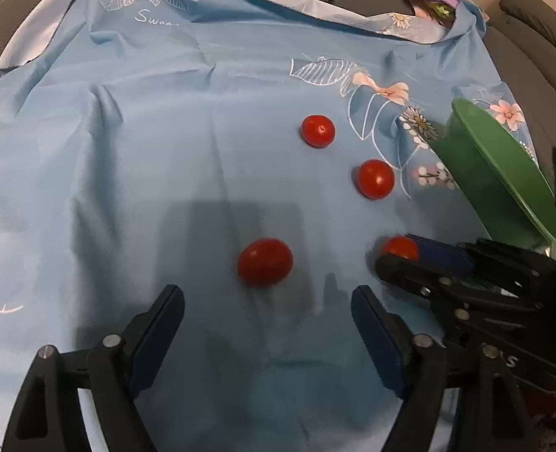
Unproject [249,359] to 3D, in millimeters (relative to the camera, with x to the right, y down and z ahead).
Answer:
(-14, 69, 118)

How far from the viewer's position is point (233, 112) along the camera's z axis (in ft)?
0.688

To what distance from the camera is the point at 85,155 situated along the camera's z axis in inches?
4.82

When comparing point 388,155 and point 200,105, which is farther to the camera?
point 388,155

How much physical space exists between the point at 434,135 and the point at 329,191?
223 millimetres

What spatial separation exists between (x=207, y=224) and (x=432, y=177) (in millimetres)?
187

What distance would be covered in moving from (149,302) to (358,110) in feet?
0.833

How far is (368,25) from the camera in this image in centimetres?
41.5

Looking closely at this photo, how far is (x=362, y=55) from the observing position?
0.369m

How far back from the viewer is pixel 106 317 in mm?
96

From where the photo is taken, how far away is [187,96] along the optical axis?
20.1 cm

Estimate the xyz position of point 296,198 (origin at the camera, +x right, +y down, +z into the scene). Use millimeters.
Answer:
(13, -19, 178)

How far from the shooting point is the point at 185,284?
131 mm

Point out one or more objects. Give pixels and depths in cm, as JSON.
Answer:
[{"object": "blue floral cloth", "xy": [145, 156], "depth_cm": 16.6}]

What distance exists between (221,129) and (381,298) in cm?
17.6

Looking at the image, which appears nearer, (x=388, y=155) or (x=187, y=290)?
(x=187, y=290)

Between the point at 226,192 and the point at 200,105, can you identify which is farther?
the point at 200,105

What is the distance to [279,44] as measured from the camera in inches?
12.46
